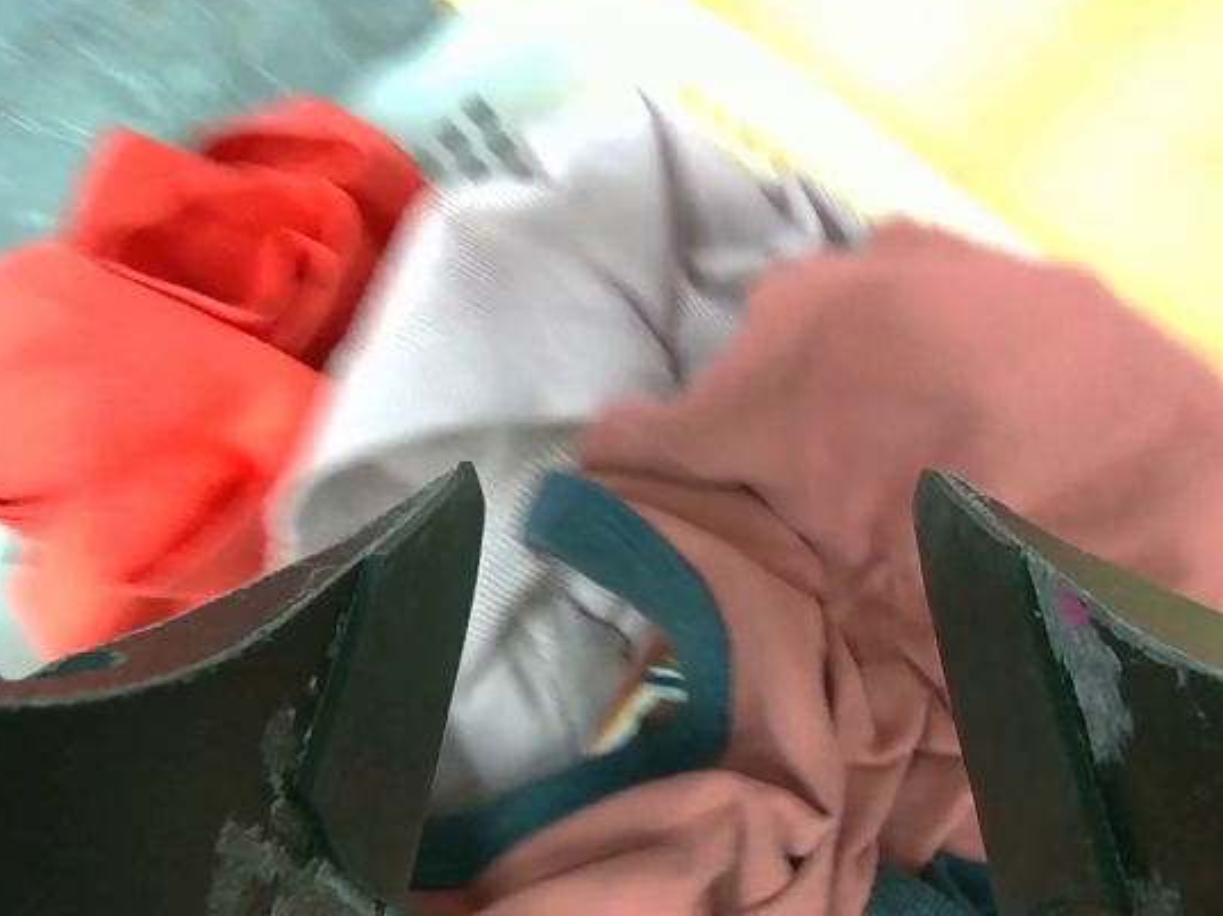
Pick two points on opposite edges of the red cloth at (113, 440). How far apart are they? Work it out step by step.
True span ≈ 12.0 cm
Endpoints: (31, 636), (249, 117)
Span in the image = √((249 - 31)² + (636 - 117)²) = 563 px
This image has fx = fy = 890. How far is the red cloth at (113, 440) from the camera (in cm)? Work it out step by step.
Depth = focal length · true span / span in the image = 890 · 12.0 / 563 = 19.0 cm
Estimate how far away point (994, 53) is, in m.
0.35
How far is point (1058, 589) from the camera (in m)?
0.09
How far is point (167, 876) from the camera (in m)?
0.07
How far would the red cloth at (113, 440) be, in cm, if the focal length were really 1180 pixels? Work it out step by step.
Depth = focal length · true span / span in the image = 1180 · 12.0 / 563 = 25.2 cm
